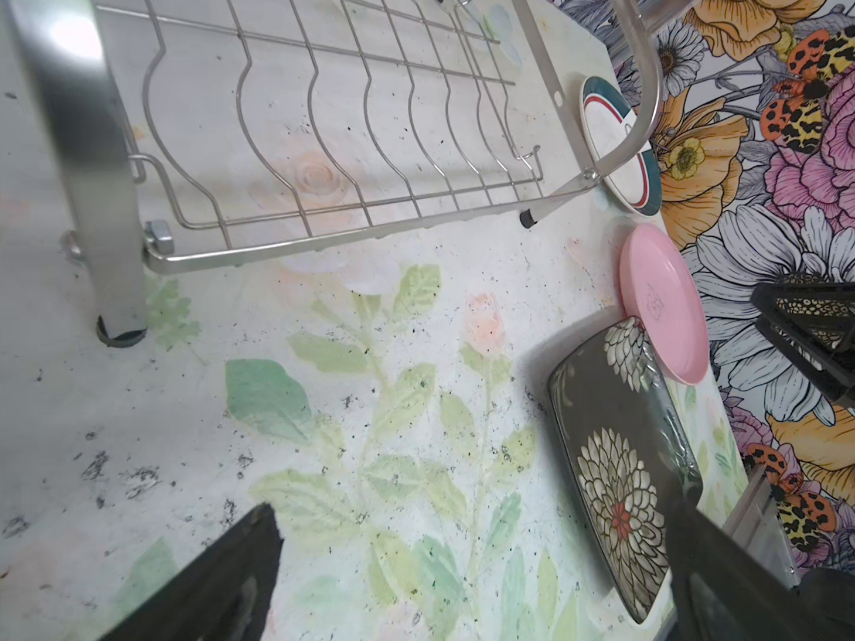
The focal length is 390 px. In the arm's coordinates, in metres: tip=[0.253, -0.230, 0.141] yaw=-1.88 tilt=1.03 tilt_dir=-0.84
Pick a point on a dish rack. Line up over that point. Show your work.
Dish rack: pixel (334, 88)
Going straight down, the gripper lands at: (297, 497)
Error right in the picture ≈ -0.011 m (as if seen from straight overhead; perspective puts the point's pixel right of the landing spot)
Error up in the picture ≈ 0.242 m
Picture right, in the arm's axes = (cos(yaw), sin(yaw)) = (cos(-1.88), sin(-1.88)) = (-0.304, -0.953)
Picture up, in the arm's axes = (-sin(yaw), cos(yaw)) = (0.953, -0.304)
Move = error right · picture right + error up · picture up = -0.011 · (-0.304, -0.953) + 0.242 · (0.953, -0.304) = (0.234, -0.063) m
New position = tip + move = (0.253, -0.230) + (0.234, -0.063) = (0.487, -0.293) m
Length of the move = √(0.234² + (-0.063)²) = 0.242 m
Lined up already (within 0.02 m)? 0.242 ≥ 0.02, so no
